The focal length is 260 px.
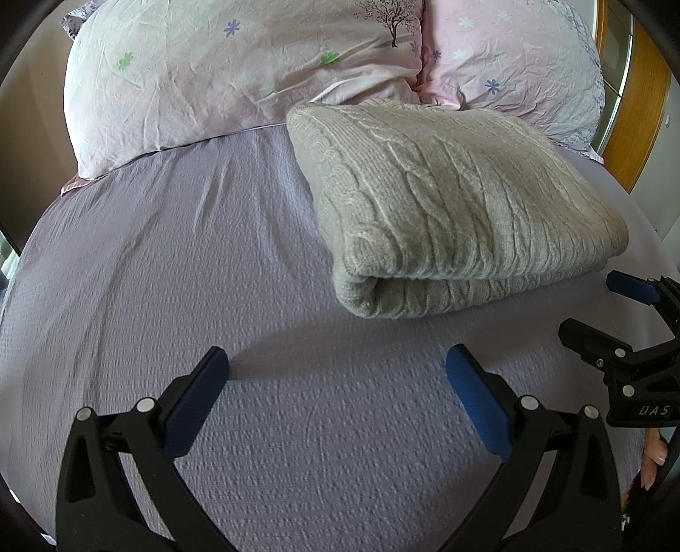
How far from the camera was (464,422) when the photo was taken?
0.284 ft

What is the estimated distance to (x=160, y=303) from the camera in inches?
4.64

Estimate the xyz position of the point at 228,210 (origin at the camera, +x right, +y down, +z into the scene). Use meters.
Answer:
(-0.074, -0.047, 0.162)

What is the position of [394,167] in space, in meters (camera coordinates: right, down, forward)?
(0.021, -0.041, 0.087)

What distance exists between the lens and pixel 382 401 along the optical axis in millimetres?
94

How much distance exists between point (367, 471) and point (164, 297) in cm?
12.9

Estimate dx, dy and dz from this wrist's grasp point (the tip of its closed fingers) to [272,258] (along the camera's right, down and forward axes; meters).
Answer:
(-0.034, -0.046, 0.006)

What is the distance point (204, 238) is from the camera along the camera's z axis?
0.146 m

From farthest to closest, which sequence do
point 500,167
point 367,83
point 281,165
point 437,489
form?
1. point 367,83
2. point 281,165
3. point 500,167
4. point 437,489

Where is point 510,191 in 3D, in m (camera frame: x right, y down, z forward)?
(0.081, -0.041, 0.098)

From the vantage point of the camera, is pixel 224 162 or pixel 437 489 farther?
pixel 224 162

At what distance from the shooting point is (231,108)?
227 mm

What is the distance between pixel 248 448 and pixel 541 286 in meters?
0.183

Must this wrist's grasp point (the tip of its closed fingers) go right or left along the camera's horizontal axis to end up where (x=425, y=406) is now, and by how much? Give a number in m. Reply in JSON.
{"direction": "right", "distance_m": 0.036}

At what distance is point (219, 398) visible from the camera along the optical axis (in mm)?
93

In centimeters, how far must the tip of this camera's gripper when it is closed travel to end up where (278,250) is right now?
6.1

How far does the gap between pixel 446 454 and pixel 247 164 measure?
238 millimetres

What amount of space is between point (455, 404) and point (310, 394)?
6.0cm

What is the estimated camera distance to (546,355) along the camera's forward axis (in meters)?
0.102

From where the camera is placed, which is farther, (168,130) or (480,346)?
(168,130)

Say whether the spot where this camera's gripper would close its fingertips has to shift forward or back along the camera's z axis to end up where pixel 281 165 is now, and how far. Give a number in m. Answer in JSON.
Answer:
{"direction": "forward", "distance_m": 0.067}

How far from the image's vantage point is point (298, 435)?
85 mm

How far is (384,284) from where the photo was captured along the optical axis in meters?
0.099

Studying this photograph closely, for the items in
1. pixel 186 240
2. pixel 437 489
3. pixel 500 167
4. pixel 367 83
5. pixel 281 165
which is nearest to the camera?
pixel 437 489

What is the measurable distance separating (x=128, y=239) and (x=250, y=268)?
0.386 ft

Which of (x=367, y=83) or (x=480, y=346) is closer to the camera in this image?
(x=480, y=346)

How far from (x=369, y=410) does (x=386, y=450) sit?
0.69 inches
